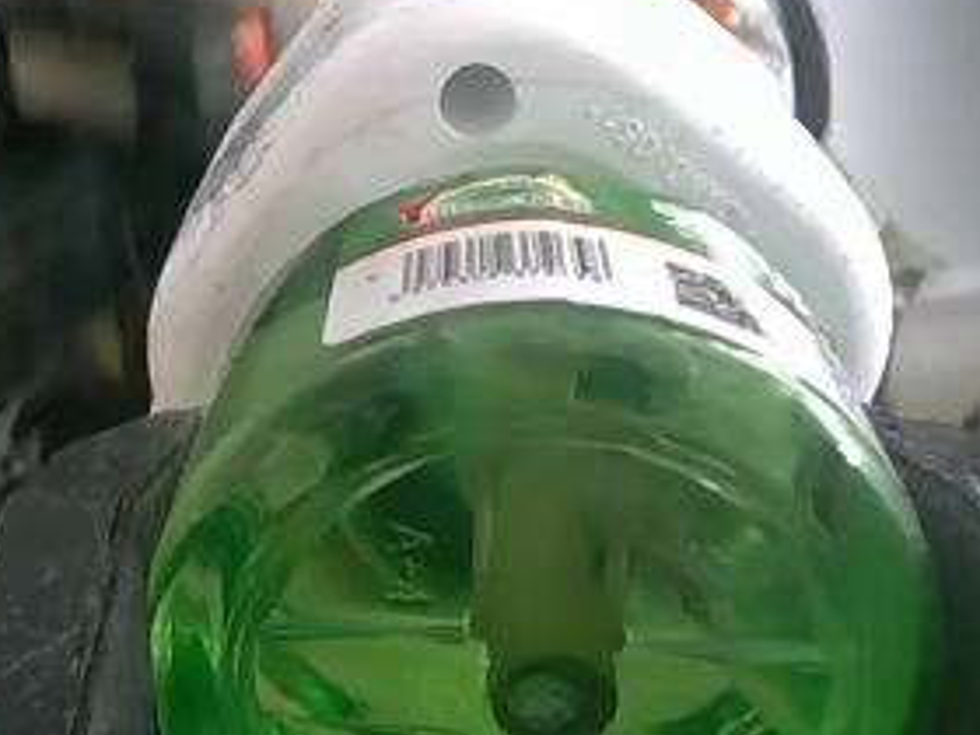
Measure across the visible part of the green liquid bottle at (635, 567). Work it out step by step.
True size ≈ 4.1 cm
Opposite edges: (155, 567), (925, 567)
Apparent size = 925 - 155 = 770 px
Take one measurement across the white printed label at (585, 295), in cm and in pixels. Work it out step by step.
True size ≈ 2.7 cm
Opposite edges: (340, 271), (803, 318)
Apparent size = √((803 - 340)² + (318 - 271)²) = 465 px
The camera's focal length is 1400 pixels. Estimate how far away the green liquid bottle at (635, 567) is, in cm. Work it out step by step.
Depth = focal length × true size / apparent size = 1400 × 4.1 / 770 = 7.5 cm
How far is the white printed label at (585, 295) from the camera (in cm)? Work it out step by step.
Depth = focal length × true size / apparent size = 1400 × 2.7 / 465 = 8.1 cm
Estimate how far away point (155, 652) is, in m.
0.077
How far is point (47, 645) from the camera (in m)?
0.070
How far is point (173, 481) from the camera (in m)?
0.086
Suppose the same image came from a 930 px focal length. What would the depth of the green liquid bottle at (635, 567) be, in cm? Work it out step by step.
Depth = focal length × true size / apparent size = 930 × 4.1 / 770 = 5.0 cm
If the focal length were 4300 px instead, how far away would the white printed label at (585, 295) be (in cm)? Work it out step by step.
Depth = focal length × true size / apparent size = 4300 × 2.7 / 465 = 25.0 cm
